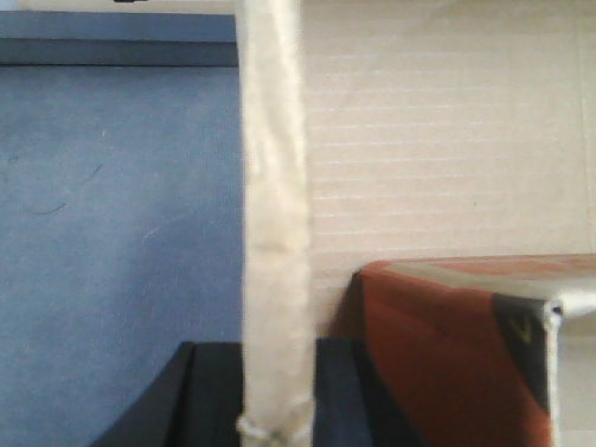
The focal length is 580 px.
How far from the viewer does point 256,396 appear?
0.079 metres

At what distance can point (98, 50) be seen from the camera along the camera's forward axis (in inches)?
30.05

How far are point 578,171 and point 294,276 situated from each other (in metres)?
0.240

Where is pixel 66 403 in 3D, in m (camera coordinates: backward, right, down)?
(-0.490, -0.196, 0.153)

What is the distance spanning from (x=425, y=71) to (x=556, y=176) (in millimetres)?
79

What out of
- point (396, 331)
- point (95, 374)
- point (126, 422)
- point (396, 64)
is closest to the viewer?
point (126, 422)

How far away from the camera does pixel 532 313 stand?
0.109 metres

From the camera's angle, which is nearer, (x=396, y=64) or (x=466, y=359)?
(x=466, y=359)

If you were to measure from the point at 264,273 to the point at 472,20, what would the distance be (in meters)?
0.236

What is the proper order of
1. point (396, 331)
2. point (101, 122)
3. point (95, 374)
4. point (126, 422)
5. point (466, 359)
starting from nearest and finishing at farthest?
point (126, 422) → point (466, 359) → point (396, 331) → point (95, 374) → point (101, 122)

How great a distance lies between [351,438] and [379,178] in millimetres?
176

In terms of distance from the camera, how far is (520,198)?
0.905ft

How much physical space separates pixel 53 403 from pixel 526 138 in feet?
1.392

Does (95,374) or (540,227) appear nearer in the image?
(540,227)

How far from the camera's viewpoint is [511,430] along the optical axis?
117 mm

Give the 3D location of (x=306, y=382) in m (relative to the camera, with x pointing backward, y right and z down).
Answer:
(-0.080, 0.001, 0.021)

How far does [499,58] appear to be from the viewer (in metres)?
0.269

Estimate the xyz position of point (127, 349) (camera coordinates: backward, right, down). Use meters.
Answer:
(-0.530, -0.156, 0.115)

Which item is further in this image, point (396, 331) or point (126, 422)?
point (396, 331)

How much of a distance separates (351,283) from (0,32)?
68.0 centimetres

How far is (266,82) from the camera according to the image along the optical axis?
0.271 ft

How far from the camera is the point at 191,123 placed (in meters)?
0.740

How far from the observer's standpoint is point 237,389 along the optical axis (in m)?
0.093
